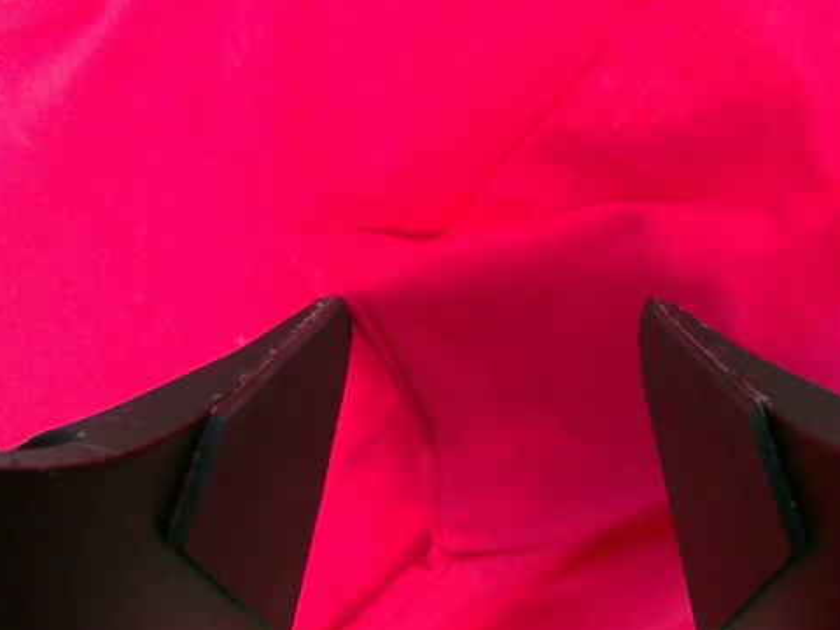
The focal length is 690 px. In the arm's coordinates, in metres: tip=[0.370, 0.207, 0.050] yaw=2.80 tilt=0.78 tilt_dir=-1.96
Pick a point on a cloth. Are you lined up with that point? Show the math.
Cloth: pixel (515, 378)
Where the gripper would land if lowered straight down: (487, 287)
Error right in the picture ≈ 0.008 m
Error up in the picture ≈ -0.025 m
Picture right, in the arm's axes = (cos(yaw), sin(yaw)) = (cos(2.80), sin(2.80)) = (-0.942, 0.335)
Picture up, in the arm's axes = (-sin(yaw), cos(yaw)) = (-0.335, -0.942)
Move = error right × picture right + error up × picture up = 0.008 × (-0.942, 0.335) + (-0.025) × (-0.335, -0.942) = (0.001, 0.026) m
New position = tip + move = (0.370, 0.207) + (0.001, 0.026) = (0.371, 0.233) m
Distance to move = √(0.001² + 0.026²) = 0.026 m
Lined up (within 0.02 m)? 0.026 ≥ 0.02, so no
